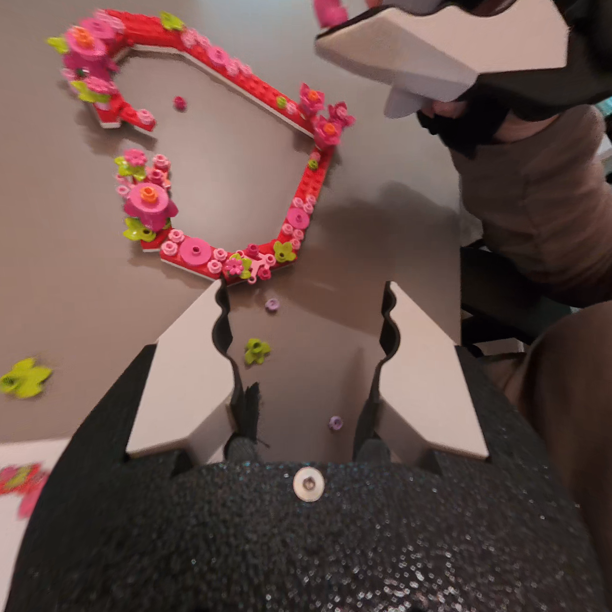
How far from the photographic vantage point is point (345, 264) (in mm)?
195

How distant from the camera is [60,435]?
0.109 metres

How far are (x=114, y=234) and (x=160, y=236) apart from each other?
2.5 centimetres

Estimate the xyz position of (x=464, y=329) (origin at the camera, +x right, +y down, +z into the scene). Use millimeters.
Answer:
(242, 36, 393)

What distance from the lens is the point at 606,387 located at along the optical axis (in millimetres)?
184

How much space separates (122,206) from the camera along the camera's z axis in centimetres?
14.3

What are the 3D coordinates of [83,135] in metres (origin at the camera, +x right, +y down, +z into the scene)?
(-0.126, -0.097, 0.146)

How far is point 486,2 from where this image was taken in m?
0.126

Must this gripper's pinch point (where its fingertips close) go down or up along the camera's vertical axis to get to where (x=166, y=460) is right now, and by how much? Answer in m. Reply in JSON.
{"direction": "down", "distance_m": 0.049}

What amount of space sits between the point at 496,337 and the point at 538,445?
36.1cm

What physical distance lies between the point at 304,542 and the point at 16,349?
144 millimetres

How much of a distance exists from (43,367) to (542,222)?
0.366 meters

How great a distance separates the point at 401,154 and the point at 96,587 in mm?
321

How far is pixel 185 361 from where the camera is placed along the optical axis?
0.081 m

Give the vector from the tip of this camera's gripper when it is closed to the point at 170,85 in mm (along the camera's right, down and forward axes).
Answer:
(-93, -136, 24)

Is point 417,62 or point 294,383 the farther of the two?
point 294,383

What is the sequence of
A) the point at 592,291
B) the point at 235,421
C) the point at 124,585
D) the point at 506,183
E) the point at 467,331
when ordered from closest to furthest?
1. the point at 124,585
2. the point at 235,421
3. the point at 506,183
4. the point at 592,291
5. the point at 467,331

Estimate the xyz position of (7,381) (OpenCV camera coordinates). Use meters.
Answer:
(-0.123, 0.031, 0.106)

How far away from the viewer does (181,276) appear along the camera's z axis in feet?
0.478

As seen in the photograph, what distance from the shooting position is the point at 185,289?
0.145 m

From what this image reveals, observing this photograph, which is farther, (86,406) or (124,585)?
(86,406)

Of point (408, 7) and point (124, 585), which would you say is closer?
point (124, 585)

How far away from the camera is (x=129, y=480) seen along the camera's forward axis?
2.10 inches

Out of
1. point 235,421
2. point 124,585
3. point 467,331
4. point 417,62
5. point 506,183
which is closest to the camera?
point 124,585

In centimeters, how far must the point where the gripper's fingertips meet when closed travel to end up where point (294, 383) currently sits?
6.2

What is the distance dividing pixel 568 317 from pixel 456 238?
0.129 metres

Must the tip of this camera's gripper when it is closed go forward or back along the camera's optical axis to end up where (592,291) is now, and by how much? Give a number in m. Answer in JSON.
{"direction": "forward", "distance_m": 0.119}
